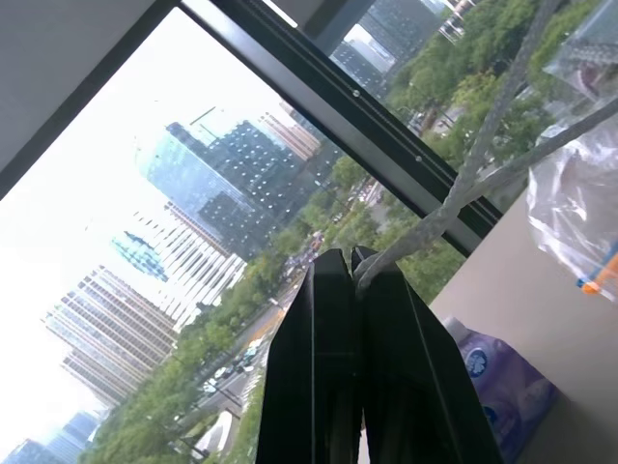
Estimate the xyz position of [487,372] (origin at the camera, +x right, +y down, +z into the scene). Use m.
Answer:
(0.113, 0.089, 0.241)

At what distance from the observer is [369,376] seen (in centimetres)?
6.3

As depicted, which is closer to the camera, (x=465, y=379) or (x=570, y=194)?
(x=465, y=379)

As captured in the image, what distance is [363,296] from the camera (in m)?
0.070

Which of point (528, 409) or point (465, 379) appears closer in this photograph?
point (465, 379)

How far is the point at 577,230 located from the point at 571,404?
0.116 m

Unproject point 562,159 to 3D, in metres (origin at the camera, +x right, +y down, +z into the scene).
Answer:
(0.198, -0.058, 0.296)

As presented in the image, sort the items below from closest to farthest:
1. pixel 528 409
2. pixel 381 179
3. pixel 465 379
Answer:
pixel 465 379 → pixel 528 409 → pixel 381 179

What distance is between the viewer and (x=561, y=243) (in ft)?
0.895

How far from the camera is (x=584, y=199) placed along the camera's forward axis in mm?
270

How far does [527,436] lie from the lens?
0.238 meters

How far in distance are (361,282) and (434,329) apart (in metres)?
0.015

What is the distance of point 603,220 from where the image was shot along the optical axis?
25.4 cm

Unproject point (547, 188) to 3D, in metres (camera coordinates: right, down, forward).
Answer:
(0.185, -0.036, 0.296)

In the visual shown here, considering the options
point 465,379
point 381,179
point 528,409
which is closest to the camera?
point 465,379

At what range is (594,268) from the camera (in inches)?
9.79

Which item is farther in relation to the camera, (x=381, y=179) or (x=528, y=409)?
(x=381, y=179)

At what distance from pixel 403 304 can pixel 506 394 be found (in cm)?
22.2

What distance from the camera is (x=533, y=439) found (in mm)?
237

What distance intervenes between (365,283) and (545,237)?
0.276 m

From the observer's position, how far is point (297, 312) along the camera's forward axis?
0.069 meters

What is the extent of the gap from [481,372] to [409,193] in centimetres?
63.9
